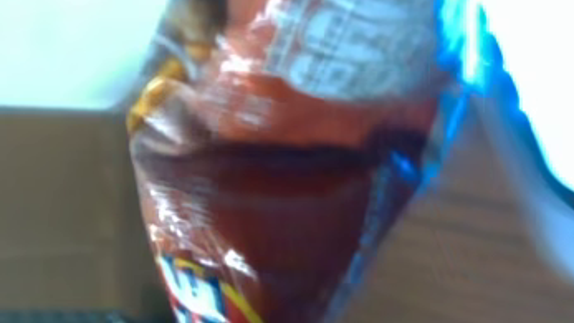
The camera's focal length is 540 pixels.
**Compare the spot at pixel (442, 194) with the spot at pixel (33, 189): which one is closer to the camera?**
The spot at pixel (442, 194)

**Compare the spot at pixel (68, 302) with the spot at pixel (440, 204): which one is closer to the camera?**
The spot at pixel (440, 204)

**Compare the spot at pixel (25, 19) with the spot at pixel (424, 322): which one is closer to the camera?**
The spot at pixel (424, 322)

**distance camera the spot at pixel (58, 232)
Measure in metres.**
0.68 metres

